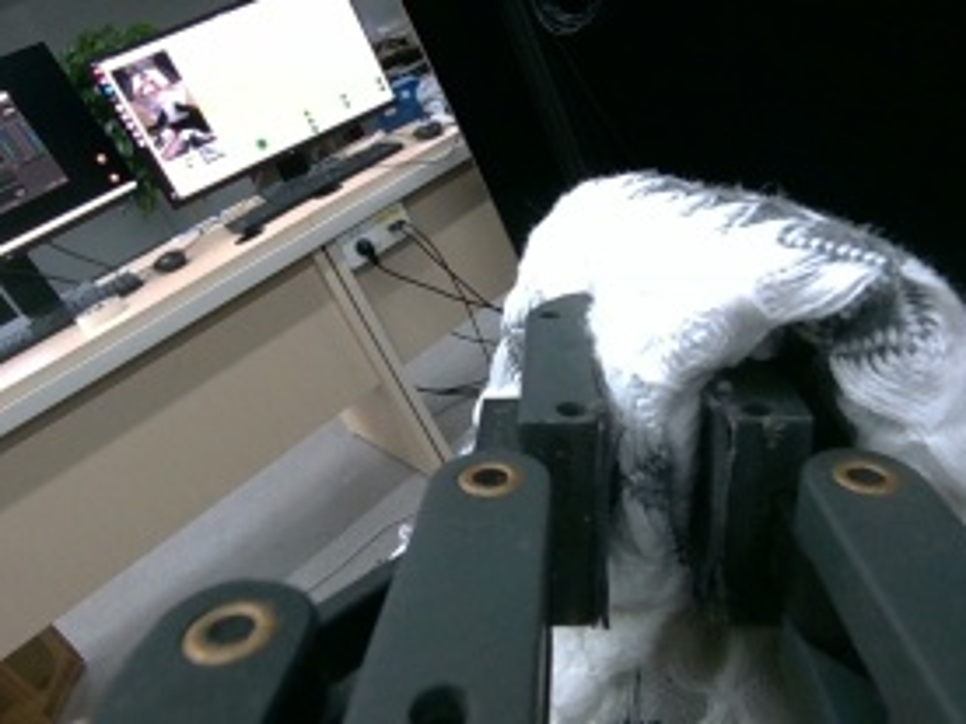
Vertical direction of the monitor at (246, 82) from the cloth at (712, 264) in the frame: up
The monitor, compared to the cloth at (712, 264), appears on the left side in the image.
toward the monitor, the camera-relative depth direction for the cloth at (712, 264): farther
